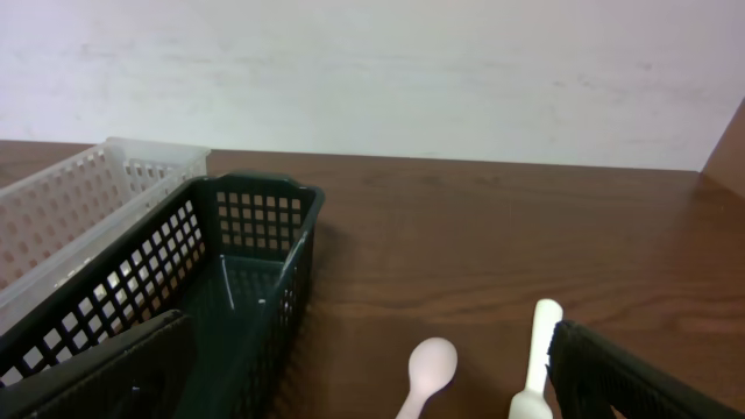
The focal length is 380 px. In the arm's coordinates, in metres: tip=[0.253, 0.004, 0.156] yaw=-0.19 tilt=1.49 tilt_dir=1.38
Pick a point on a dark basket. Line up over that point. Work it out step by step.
Dark basket: pixel (250, 249)
Where the gripper would land: below the image
Gap right in the image ≈ -0.119 m
Gap up in the image ≈ 0.237 m
Image right, in the arm's axes = (cos(yaw), sin(yaw)) = (cos(-0.19), sin(-0.19)) = (0.982, -0.189)
Image up, in the arm's axes = (-sin(yaw), cos(yaw)) = (0.189, 0.982)
Move = gap right × image right + gap up × image up = -0.119 × (0.982, -0.189) + 0.237 × (0.189, 0.982) = (-0.072, 0.255) m
New position = tip + move = (0.253, 0.004) + (-0.072, 0.255) = (0.181, 0.259) m
Length of the move = √((-0.072)² + 0.255²) = 0.265 m
Already lined up (within 0.02 m)? 0.265 ≥ 0.02, so no
